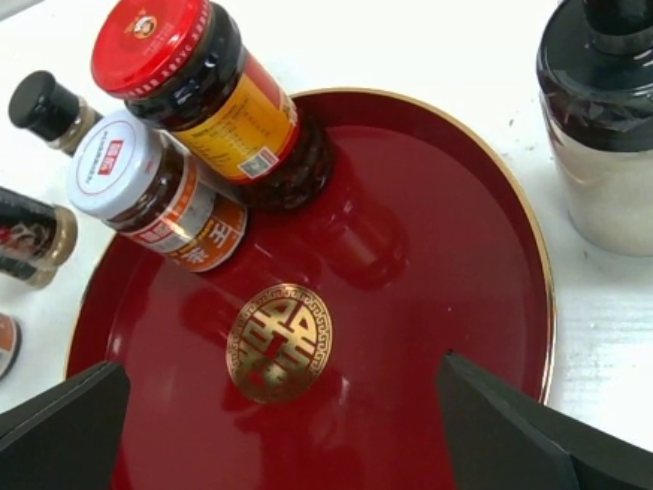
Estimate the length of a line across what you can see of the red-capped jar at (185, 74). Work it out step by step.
Physical span ≈ 14.0 cm
Endpoints: (121, 2), (301, 205)
Span in pixels = √((301 − 121)² + (205 − 2)²) = 271 px
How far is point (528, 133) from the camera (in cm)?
30.2
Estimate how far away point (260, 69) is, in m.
0.30
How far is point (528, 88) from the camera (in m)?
0.31
